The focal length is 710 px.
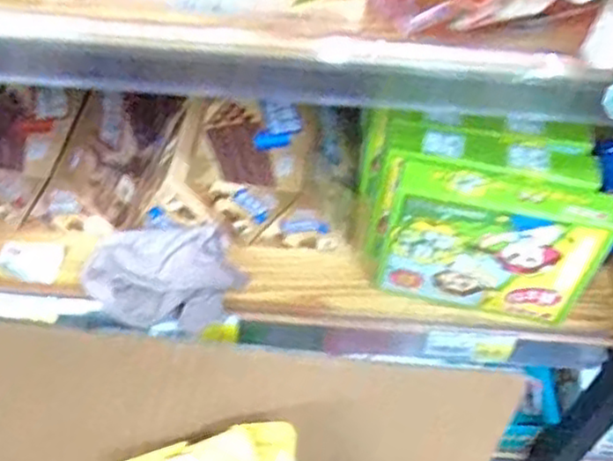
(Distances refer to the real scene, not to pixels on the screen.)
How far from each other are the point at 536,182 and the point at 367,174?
18.4 cm

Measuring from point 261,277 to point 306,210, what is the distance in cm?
7.6

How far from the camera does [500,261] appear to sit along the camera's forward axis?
597mm

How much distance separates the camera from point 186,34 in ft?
1.362

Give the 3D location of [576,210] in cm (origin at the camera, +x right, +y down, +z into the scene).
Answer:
(20.8, -1.6, 54.8)

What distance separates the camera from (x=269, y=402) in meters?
0.351

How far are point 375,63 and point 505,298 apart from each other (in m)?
0.293

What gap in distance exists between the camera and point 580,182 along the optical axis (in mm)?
574

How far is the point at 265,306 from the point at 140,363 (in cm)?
31.8

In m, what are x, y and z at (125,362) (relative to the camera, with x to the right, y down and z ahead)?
(-0.086, 0.062, 0.332)

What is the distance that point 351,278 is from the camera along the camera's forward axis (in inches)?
26.46

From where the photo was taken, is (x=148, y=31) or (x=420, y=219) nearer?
(x=148, y=31)

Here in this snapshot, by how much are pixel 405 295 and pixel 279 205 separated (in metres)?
0.144

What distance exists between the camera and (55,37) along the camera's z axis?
419 millimetres

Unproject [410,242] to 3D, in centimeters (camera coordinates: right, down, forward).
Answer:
(8.8, 1.0, 59.8)

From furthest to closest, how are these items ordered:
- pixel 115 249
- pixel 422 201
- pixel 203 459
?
pixel 115 249
pixel 422 201
pixel 203 459

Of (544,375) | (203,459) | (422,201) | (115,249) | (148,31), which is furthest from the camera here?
(544,375)

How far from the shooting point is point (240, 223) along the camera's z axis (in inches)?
25.97

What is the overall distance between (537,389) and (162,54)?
63.4cm

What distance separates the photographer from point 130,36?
1.363ft

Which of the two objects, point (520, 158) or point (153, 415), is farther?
point (520, 158)

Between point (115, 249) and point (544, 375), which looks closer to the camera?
point (115, 249)

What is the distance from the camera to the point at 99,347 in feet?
1.074
